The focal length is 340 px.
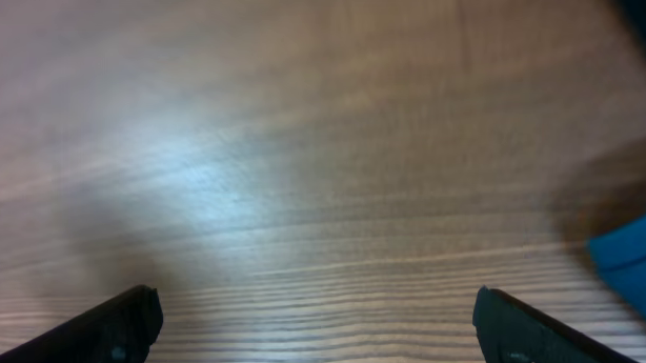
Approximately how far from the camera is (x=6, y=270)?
0.393 meters

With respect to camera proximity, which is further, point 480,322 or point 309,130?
point 309,130

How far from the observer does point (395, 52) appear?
264mm

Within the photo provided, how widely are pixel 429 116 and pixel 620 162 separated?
0.396 feet

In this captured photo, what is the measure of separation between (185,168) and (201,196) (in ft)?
0.105

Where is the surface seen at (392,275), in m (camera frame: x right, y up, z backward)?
(0.052, -0.070, -0.257)

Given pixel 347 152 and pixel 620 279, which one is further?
pixel 347 152

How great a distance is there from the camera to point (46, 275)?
14.69 inches

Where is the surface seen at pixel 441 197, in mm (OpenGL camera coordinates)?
(86, -11, -249)

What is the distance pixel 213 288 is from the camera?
30.5 cm

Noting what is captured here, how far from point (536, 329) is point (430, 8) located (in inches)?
9.80

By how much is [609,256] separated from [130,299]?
237 mm

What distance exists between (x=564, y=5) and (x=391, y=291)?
232mm

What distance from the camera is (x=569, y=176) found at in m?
0.225

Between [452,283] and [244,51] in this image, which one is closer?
[452,283]

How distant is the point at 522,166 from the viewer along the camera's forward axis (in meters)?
0.234

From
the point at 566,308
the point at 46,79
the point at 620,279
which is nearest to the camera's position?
the point at 620,279

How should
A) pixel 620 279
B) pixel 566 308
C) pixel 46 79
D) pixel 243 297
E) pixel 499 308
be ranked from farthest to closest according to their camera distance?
1. pixel 46 79
2. pixel 243 297
3. pixel 566 308
4. pixel 620 279
5. pixel 499 308

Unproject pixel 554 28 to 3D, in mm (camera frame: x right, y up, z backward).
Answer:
(158, 104, -231)

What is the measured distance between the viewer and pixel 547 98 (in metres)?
0.231

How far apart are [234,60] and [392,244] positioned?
21.3cm

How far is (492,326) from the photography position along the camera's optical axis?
88 millimetres

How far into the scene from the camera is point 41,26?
0.396 m
